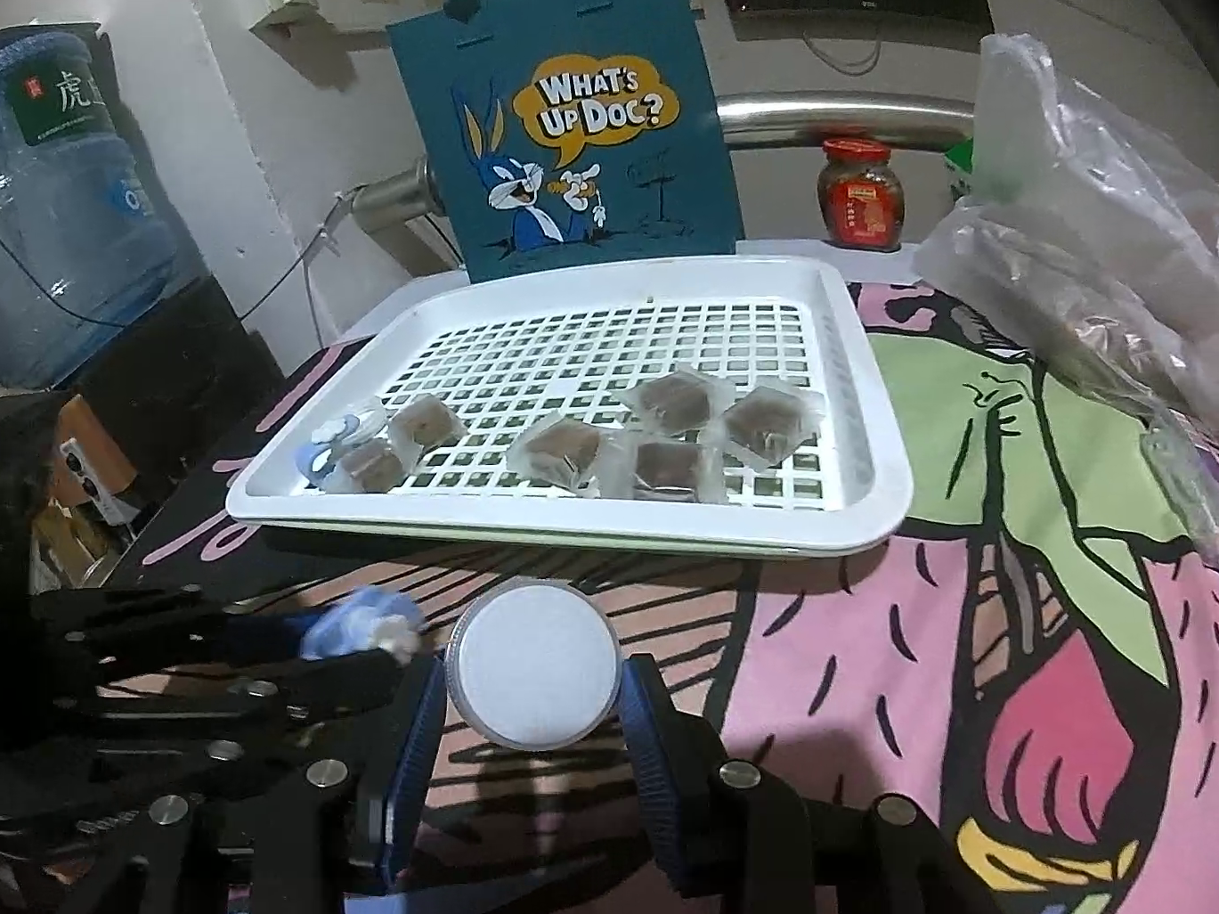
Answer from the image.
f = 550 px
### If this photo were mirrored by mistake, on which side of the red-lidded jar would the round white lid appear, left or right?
right

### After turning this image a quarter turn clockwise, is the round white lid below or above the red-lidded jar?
above

